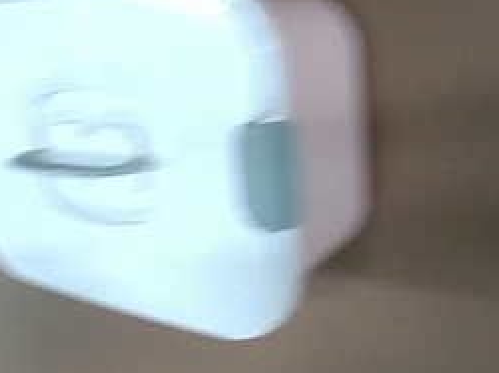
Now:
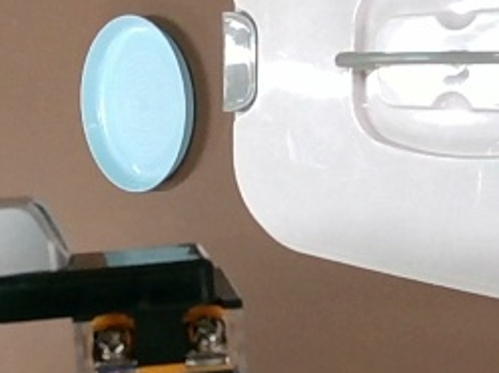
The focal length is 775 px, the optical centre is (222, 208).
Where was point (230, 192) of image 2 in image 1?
hidden
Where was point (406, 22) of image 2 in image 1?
[57, 127]
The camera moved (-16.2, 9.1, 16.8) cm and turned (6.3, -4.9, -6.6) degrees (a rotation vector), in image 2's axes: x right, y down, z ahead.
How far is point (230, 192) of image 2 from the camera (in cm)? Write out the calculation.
Same point in image 1: hidden, so can't triangulate
Estimated depth ≈ 73.6 cm
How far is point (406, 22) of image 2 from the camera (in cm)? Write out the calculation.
Same point in image 1: (57, 127)
Lens distortion: small
Corrected for the turn = (57, 127) rotated by (-6.3, 4.9, 6.6) degrees = (131, 199)
Shift in x = 131 − 406 = -275 px
Pixels from centre = 131 − 222 = -91 px
Depth = (focal length × move right − pixels from centre × move ahead) / shift = (775 × (-16.2) − (-91) × 16.8) / (-275) = (-12555 − (-1528.8)) / (-275) = -11026.2 / (-275) = 40.1 cm
